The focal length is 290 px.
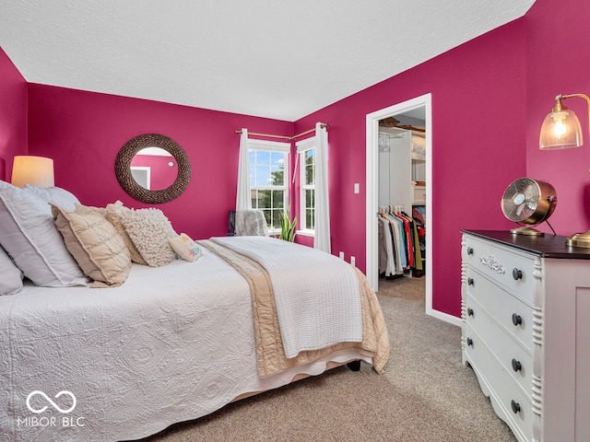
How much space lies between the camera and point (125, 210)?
1.83 meters

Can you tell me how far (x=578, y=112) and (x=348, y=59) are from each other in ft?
6.01

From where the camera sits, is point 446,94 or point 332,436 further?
point 446,94

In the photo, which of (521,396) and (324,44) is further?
(324,44)

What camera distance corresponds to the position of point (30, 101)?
3.27 meters

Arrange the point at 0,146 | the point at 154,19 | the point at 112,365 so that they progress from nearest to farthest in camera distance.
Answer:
the point at 112,365 → the point at 154,19 → the point at 0,146

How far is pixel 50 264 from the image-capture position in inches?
51.1

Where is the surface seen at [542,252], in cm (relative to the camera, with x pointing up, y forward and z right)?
(-12, 106, 91)

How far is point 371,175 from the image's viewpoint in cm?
344

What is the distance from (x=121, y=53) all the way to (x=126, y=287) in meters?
2.38

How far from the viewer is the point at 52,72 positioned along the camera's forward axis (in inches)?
118

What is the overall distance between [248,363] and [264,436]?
31 centimetres

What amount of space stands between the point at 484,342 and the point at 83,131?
4.40 m

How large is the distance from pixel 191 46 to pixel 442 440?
3197mm

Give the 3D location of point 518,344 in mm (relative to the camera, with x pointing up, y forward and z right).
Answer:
(-524, 1227, 945)

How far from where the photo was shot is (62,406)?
1120 mm

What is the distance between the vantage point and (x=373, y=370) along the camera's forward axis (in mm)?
1837

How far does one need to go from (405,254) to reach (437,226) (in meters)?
1.23

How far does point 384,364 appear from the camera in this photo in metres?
1.84

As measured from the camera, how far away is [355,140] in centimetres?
366

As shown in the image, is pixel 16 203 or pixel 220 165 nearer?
pixel 16 203

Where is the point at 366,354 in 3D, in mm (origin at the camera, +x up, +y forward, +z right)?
(-820, 1773, 437)

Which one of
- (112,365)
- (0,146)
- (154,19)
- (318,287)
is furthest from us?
(0,146)
